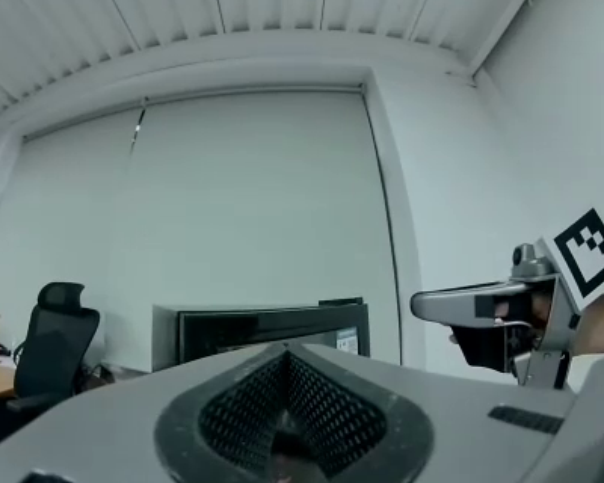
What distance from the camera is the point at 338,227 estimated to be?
131.9 cm

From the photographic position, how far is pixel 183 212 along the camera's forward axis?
4.126ft

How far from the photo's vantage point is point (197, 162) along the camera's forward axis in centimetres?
133.9

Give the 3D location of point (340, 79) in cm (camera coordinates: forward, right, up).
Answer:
(147.7, 30.6, 120.5)

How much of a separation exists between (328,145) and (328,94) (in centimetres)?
49.4

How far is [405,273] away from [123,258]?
5.439 feet

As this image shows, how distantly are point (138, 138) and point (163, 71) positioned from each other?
531 mm

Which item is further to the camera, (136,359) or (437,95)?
(437,95)

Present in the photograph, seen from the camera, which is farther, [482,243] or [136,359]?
[482,243]

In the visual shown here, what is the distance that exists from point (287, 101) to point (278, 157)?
503mm

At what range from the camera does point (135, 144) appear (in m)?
1.342

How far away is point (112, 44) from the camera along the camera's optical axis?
108.9 centimetres

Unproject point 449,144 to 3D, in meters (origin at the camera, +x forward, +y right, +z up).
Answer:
(1.289, 0.963, 0.617)

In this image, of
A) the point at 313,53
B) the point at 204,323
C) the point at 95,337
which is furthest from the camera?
the point at 313,53

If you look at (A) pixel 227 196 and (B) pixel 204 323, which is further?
(A) pixel 227 196

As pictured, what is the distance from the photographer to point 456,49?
4.641 ft

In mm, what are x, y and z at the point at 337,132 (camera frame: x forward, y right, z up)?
(1463, 251, 746)

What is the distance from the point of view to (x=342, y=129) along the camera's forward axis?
1.472 meters

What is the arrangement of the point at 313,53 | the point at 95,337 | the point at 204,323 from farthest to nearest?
the point at 313,53 > the point at 95,337 > the point at 204,323

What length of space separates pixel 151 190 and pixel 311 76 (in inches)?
54.46

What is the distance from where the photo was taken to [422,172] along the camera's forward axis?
3.981ft

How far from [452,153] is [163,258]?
188.1 centimetres

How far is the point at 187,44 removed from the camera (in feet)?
4.116
